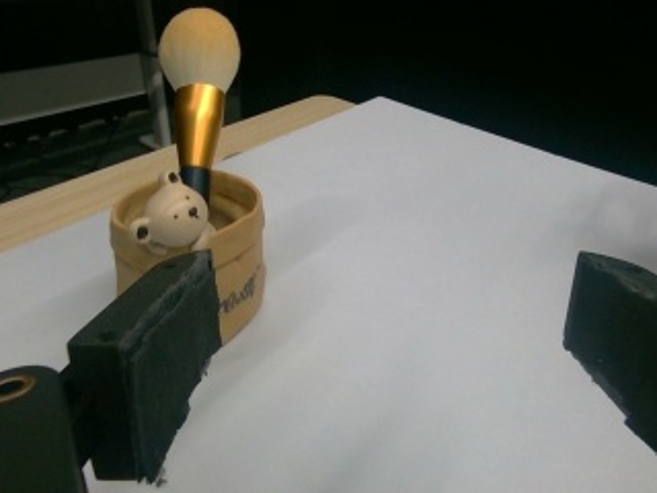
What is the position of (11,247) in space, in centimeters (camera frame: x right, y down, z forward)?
(-23.8, 0.1, 34.7)

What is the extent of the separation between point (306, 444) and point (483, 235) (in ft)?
0.779

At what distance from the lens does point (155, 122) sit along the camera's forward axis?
182.2cm

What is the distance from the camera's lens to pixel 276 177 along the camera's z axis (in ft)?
1.387

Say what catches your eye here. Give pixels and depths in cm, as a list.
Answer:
- holder (226, 268): 23.1 cm

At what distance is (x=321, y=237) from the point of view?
35.4 cm

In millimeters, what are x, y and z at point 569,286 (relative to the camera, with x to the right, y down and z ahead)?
(184, 31, 329)

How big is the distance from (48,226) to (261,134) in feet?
0.847

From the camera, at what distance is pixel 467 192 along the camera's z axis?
1.418ft

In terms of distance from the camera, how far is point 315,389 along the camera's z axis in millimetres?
243

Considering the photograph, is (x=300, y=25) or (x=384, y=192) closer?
(x=384, y=192)

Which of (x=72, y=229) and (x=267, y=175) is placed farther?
(x=267, y=175)

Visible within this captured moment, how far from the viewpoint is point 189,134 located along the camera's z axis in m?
0.247

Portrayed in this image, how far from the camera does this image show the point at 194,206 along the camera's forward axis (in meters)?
0.197

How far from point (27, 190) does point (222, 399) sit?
1722 mm

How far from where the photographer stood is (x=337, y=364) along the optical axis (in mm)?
257

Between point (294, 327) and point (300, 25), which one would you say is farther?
point (300, 25)

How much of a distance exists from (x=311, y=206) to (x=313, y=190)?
29mm
